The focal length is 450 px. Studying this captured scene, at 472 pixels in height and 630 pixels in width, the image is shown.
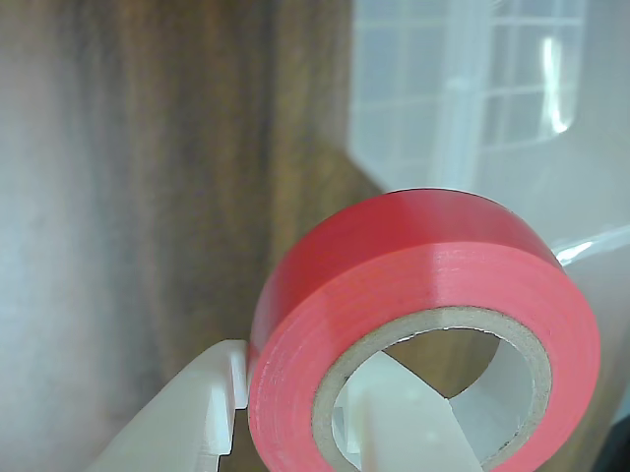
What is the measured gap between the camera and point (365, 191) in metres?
0.202

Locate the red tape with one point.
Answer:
[424, 296]
